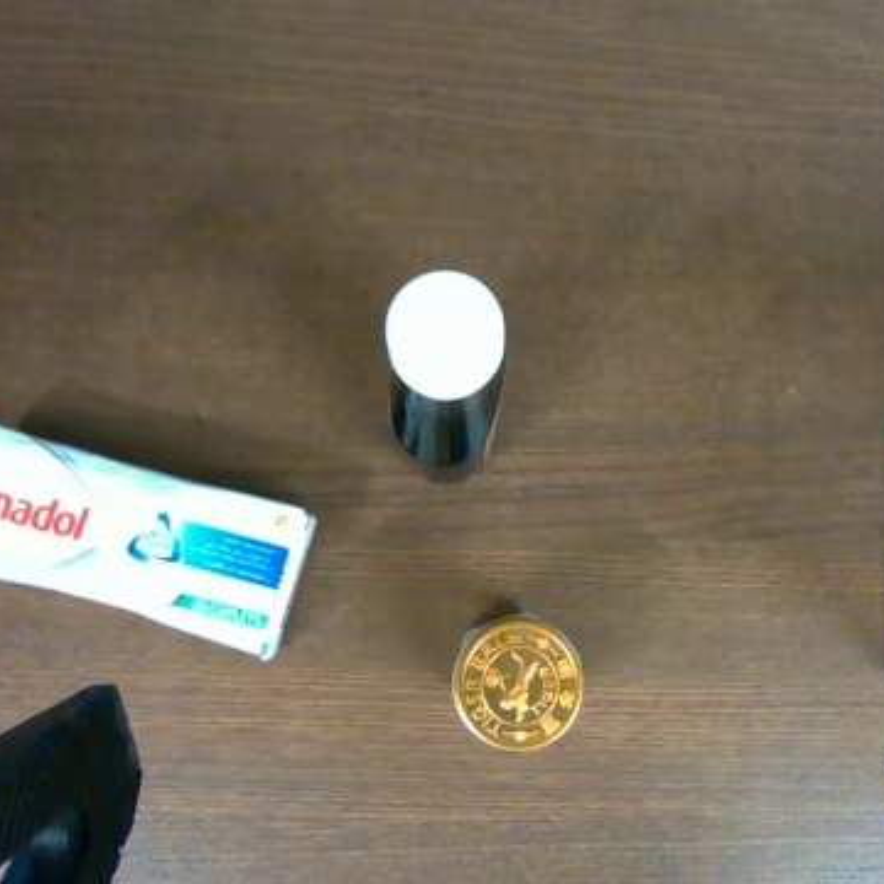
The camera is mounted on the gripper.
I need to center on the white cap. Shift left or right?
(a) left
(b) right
a
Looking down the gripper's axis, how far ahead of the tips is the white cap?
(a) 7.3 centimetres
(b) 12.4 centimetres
b
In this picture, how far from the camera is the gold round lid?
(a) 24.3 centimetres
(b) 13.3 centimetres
a
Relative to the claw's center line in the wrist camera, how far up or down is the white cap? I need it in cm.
up by 1.3 centimetres
